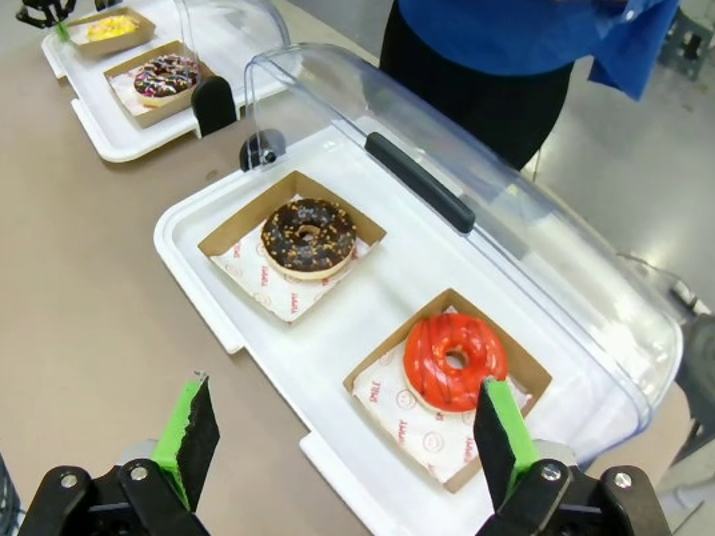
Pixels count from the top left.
**What is the Euclidean distance between the point at 178,520 and the red glazed donut at 455,362?**
0.362 m

**Determine the additional camera distance of the point at 50,36 over the dark chocolate donut at 308,238.**
0.213 m

**Judging by depth only, is the red glazed donut at 455,362 nearer to the viewer than the point at 427,82?**
Yes

**Tell me the distance from the viewpoint to the point at 178,520.**
0.077 m

**quick q: the point at 379,391 under 0.2 m from the cam?**
No

**Find the depth of the point at 704,220.**
1.839 m

**If I'm looking through this camera, how far away is the point at 220,171?**
0.554 m

